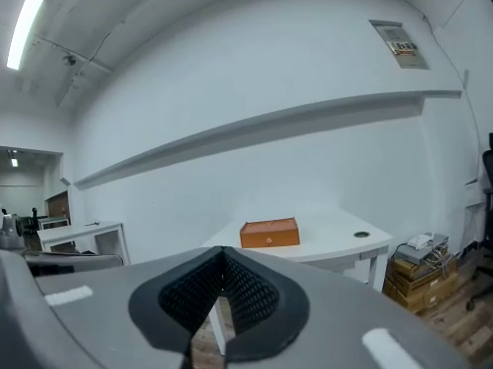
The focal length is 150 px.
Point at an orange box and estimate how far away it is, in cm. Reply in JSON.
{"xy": [269, 232], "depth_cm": 57.1}
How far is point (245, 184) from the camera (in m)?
1.177
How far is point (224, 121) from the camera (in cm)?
108.6
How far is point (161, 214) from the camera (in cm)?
146.9
